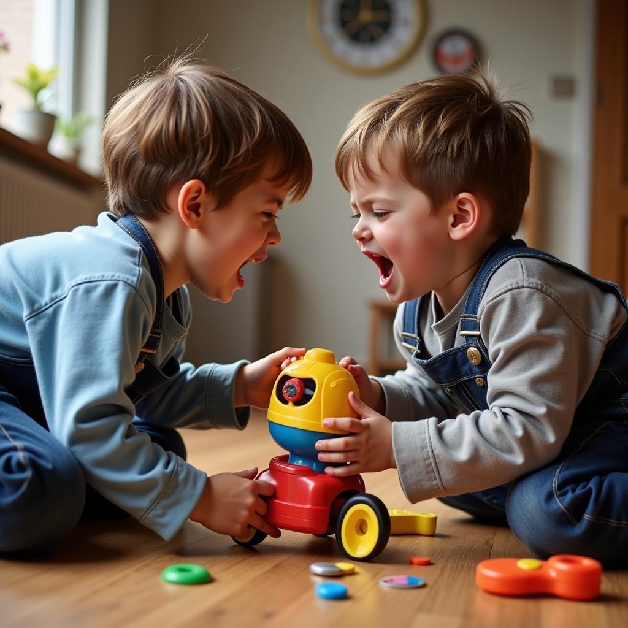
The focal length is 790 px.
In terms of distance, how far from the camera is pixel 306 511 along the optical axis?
995 mm

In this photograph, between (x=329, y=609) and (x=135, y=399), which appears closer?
(x=329, y=609)

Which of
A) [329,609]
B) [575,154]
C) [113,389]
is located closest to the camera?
[329,609]

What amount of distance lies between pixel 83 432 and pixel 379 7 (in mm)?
3614

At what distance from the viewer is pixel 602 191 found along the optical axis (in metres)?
4.00

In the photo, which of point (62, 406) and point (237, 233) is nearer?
point (62, 406)

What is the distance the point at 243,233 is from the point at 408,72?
3214 millimetres

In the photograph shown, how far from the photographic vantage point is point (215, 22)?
4223 millimetres

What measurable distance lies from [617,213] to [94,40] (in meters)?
2.65

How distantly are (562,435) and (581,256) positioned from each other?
3.16 m

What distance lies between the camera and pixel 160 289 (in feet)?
3.60

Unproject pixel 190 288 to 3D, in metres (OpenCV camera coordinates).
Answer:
(-0.63, -0.13, 4.00)

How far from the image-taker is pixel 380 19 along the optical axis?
408 centimetres

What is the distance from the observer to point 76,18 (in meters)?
3.33

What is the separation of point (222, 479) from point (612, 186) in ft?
11.5

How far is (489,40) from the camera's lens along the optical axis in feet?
13.2

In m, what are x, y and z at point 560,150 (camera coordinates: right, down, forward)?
(1.25, -0.83, 4.00)

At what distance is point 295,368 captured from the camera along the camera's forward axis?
1.06 metres

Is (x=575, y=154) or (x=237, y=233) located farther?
(x=575, y=154)

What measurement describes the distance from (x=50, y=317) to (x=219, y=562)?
372mm

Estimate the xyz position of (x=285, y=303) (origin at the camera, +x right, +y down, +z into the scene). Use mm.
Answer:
(-153, -54, 4219)

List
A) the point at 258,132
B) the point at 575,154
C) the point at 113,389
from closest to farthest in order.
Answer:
1. the point at 113,389
2. the point at 258,132
3. the point at 575,154

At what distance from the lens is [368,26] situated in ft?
13.4
